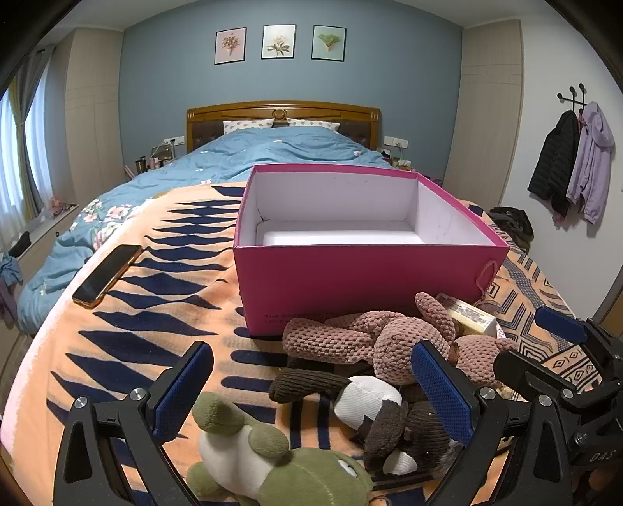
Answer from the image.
viewer distance to the pink box near (350, 280) (mm)	196
depth order the green toy near (280, 459) vs the phone near (106, 274) - farther	phone
Euclidean the green toy near (280, 459)–the brown toy near (396, 428) (mm)	71
larger camera distance pixel (393, 458) or pixel (480, 367)	pixel (480, 367)
the brown toy near (396, 428) depth from viewpoint (mm)	117
depth order pixel (442, 393) vs pixel (311, 149) - farther	pixel (311, 149)
the pink box near (350, 280) → the phone near (106, 274) length (mm)	364
pixel (315, 93) to pixel (442, 393) dist (mm)	2324
